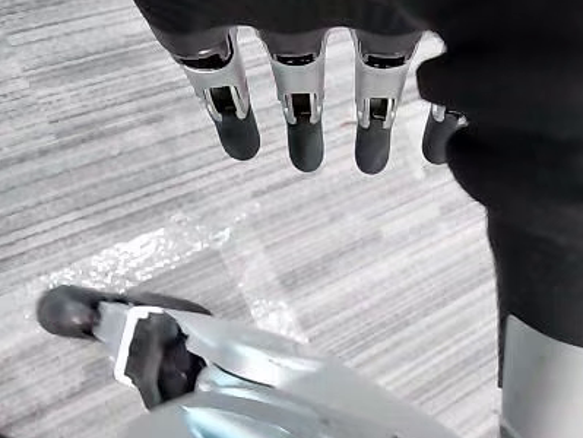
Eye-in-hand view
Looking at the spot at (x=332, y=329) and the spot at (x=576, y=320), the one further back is the spot at (x=332, y=329).
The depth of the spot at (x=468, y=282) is 0.65 m.
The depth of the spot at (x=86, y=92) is 0.58 m.
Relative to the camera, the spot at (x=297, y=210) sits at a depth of 0.61 m.
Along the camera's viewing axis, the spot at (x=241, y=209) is 0.59 m out.
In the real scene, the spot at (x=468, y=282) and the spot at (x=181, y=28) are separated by 0.63 m, point to point.
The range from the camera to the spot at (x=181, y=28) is 0.11 m.
